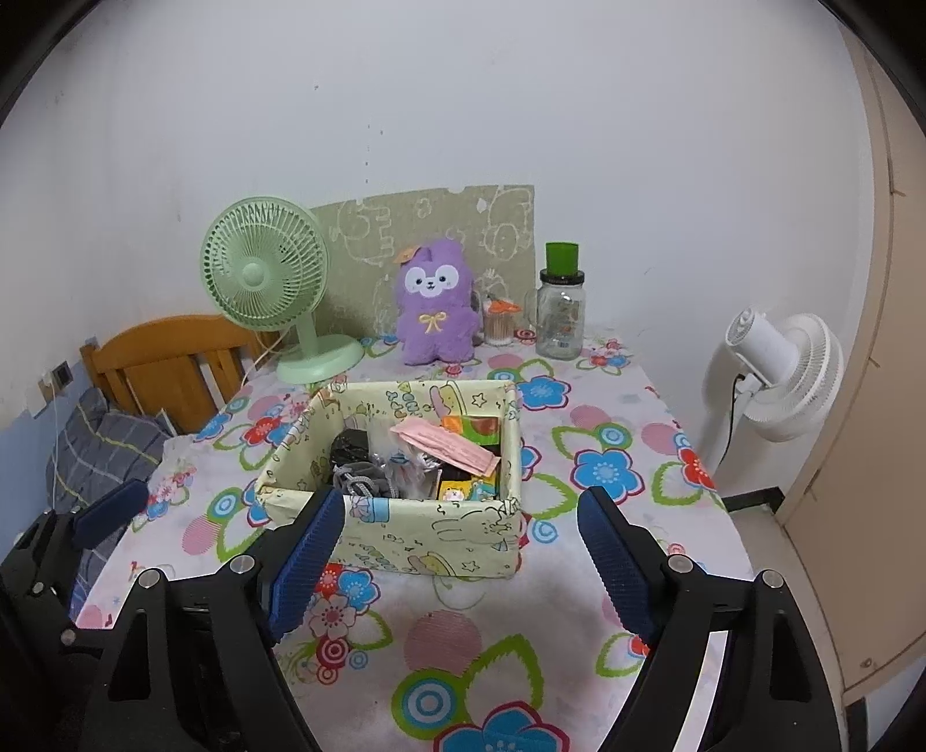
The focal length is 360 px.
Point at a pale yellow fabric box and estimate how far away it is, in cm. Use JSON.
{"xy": [416, 538], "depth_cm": 23.1}
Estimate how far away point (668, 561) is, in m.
0.069
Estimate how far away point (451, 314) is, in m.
0.563
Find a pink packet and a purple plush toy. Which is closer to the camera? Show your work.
Pink packet: at (445, 449), depth ~ 28.9 cm
Purple plush toy: at (434, 306), depth ~ 56.0 cm
Compare the depths: 28.9 < 56.0
Closer to the camera: pink packet
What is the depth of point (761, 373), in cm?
52.0
